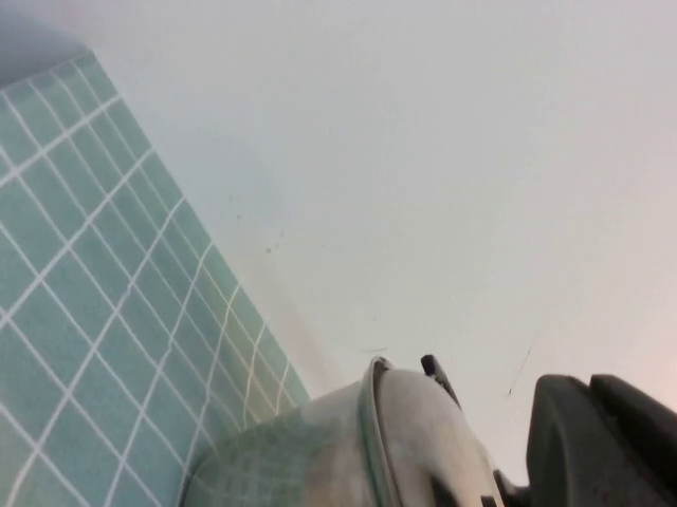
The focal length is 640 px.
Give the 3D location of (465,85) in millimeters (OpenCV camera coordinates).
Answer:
(108, -145, 523)

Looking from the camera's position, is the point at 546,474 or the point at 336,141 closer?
the point at 546,474

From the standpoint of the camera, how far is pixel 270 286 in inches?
23.98

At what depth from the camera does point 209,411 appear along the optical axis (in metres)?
0.45

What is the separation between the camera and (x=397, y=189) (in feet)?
1.85

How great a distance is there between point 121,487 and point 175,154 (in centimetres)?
30.6

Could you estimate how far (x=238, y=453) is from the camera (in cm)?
38.4

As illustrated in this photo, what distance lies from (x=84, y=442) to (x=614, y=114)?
1.527ft

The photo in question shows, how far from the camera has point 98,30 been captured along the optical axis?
1.651 ft

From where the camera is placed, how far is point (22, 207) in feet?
1.13

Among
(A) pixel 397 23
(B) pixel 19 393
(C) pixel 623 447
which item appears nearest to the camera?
(C) pixel 623 447

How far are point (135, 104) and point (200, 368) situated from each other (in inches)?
8.96

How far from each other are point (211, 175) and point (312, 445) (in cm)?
28.5

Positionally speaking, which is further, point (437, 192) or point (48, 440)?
point (437, 192)

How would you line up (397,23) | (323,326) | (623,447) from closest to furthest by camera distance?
1. (623,447)
2. (397,23)
3. (323,326)

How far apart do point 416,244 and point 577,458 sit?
1.675 ft

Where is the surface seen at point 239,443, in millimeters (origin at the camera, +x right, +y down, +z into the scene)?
(-59, 113, 401)

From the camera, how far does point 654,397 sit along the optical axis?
2.184 ft

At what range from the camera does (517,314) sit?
2.042 feet

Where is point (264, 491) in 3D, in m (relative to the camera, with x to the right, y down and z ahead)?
(-0.037, 0.122, 0.342)

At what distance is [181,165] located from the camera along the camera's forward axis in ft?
1.82

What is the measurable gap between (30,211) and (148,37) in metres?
0.22
